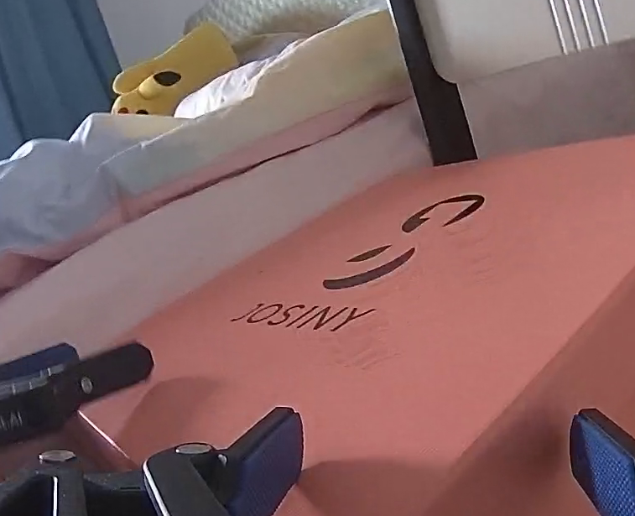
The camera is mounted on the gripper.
(1) How far back from the lens is the spot at 609,37?
Solution: Roughly 37.2 centimeters.
(2) I'd like the distance from the camera to the spot at 415,478.
Solution: Roughly 11.9 centimeters.
(3) How far away does the spot at 449,107 sit from the point where this was shot?
Solution: Roughly 51.2 centimeters.
(4) Work out how far the spot at 246,403 is from the camera's viewpoint.
Solution: Roughly 18.4 centimeters.
(5) For the spot at 93,320 and the spot at 495,431, whose distance to the camera is larger?
Solution: The spot at 93,320.
(6) Estimate the distance between the camera and the spot at 395,333.
Solution: Roughly 18.7 centimeters.
(7) How far is the spot at 609,37 to the spot at 93,320?
Solution: Roughly 38.9 centimeters.
(8) Using depth, how far is the spot at 395,333 from the spot at 495,431?
Solution: Roughly 6.5 centimeters.
